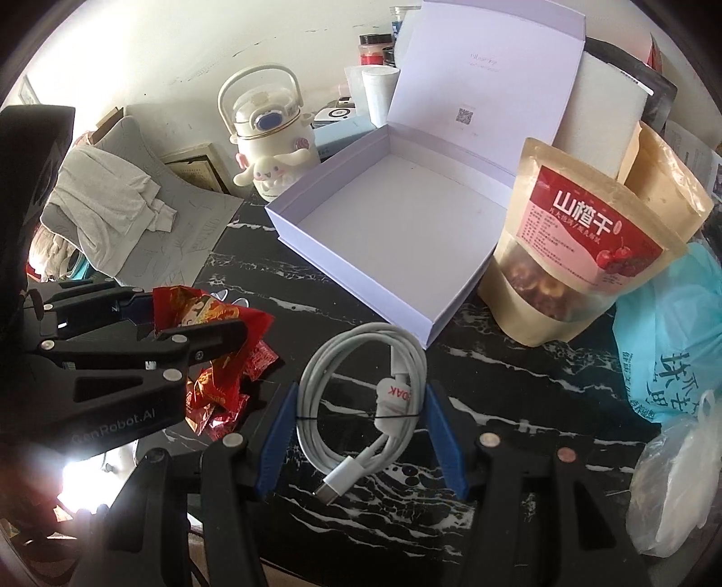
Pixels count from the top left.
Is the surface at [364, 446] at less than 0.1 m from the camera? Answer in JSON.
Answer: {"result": false}
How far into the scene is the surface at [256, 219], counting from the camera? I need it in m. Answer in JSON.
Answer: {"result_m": 0.349}
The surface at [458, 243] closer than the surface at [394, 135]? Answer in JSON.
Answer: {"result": true}
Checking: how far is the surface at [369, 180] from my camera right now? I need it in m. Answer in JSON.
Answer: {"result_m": 0.345}
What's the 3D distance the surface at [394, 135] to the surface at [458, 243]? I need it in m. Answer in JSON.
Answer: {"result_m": 0.190}
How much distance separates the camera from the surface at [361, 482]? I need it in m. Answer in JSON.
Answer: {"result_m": 0.206}
